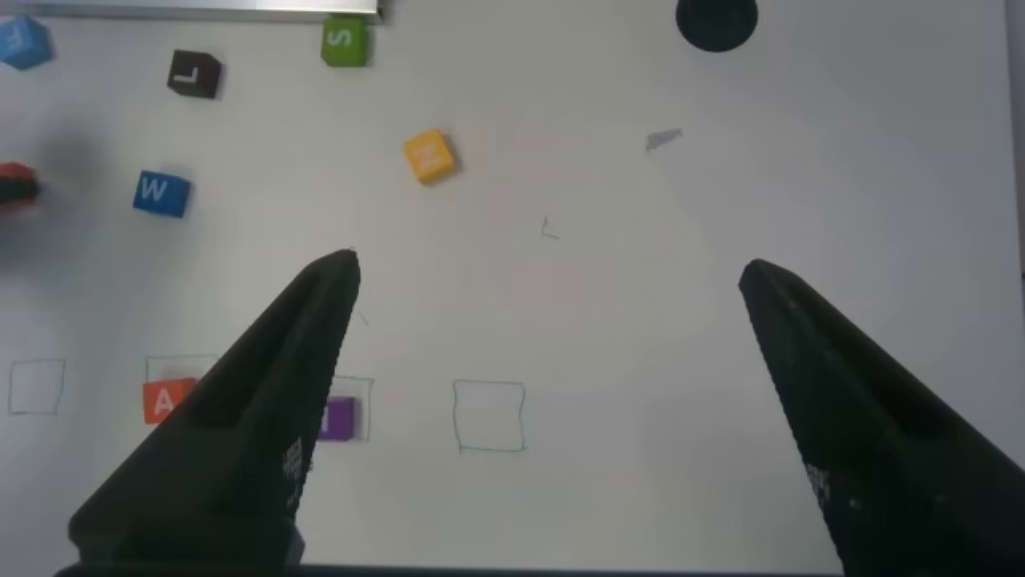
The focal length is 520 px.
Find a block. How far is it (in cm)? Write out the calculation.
Pixel: (162, 191)
Edges: (157, 213), (166, 174)
Span in the image = √((166 - 157)² + (213 - 174)²) = 40 px
Physical span ≈ 3.0 cm
Depth = focal length · physical span / span in the image = 520 · 3.0 / 40 = 39.0 cm
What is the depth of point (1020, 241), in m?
0.356
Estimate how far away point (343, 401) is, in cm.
35.9
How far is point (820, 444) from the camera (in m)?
0.089
